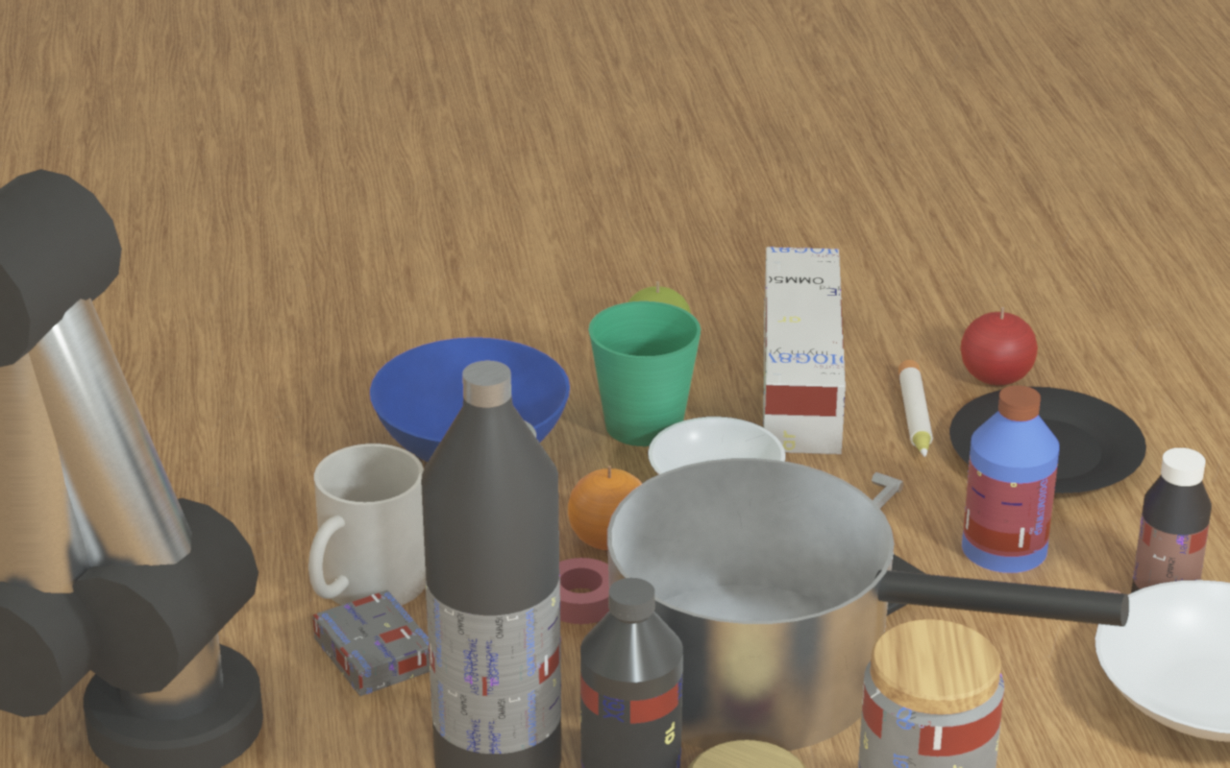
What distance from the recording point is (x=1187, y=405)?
2.123m

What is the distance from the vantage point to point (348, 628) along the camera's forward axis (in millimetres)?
1824

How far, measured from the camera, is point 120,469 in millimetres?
1635

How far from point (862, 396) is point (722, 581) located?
0.996 ft

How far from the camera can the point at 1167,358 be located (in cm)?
218.8

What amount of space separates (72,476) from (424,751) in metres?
0.313

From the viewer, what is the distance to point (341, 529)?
1.846 metres

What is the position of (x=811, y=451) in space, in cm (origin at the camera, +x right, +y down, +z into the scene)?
(16.0, 5.5, 205.9)

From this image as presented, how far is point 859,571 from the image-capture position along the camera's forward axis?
1.835m

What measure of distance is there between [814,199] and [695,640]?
0.832 m

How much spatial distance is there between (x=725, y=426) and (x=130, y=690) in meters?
0.577

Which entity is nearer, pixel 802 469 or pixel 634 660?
pixel 634 660

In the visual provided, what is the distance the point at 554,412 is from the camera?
2012mm

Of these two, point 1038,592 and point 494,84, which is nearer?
point 1038,592

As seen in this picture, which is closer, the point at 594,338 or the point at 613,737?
the point at 613,737

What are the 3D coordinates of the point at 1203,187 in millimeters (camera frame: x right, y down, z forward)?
(574, -192, 2460)

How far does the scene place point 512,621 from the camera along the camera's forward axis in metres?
1.625
